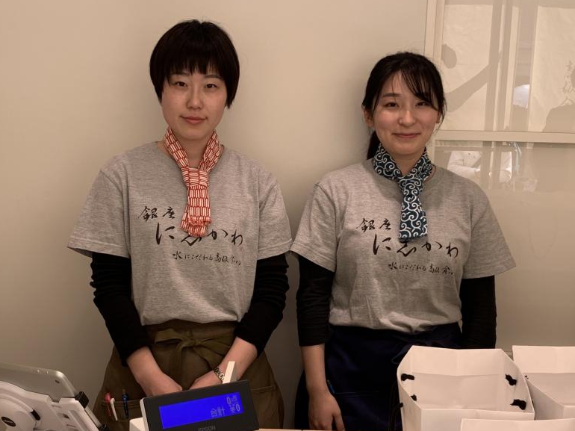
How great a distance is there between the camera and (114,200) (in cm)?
190

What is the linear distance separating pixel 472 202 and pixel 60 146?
1.44m

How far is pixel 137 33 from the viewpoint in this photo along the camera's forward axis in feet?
7.19

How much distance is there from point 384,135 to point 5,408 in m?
1.37

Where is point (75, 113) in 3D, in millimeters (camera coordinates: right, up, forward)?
(-759, 363, 2214)

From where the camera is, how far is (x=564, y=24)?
7.32 ft

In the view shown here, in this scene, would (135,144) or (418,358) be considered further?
(135,144)

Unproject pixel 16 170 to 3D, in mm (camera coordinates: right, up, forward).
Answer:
(-981, 162, 2239)

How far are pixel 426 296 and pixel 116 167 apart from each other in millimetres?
1044

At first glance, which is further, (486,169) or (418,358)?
(486,169)

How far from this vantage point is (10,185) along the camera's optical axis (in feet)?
7.37

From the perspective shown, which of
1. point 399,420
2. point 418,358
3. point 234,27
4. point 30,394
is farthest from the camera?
point 234,27

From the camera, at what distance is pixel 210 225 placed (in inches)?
75.3

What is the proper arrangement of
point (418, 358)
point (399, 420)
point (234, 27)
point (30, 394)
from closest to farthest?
point (30, 394), point (418, 358), point (399, 420), point (234, 27)

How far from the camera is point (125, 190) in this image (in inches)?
75.3

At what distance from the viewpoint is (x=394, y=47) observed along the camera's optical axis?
2.22m

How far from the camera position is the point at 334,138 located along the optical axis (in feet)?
7.40

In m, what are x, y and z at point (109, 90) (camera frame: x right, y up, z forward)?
(-0.63, 0.44, 2.21)

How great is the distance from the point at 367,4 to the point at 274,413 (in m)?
1.42

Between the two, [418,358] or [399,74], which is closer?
[418,358]

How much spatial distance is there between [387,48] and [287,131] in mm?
451

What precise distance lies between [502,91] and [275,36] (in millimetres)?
828

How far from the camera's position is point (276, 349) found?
2.34 m
